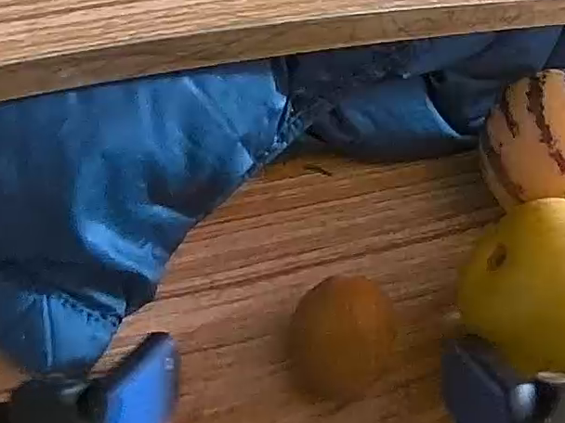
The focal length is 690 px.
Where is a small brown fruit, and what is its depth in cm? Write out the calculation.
Pixel: (340, 342)
Endpoints: (288, 339), (395, 339)
Apparent span = 395 - 288 = 107 px
Physical span ~ 2.6 cm
Depth = focal length * physical span / apparent span = 690 * 2.6 / 107 = 16.8 cm
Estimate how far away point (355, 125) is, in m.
0.20
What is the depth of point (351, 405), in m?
0.17
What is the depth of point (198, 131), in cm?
16.0
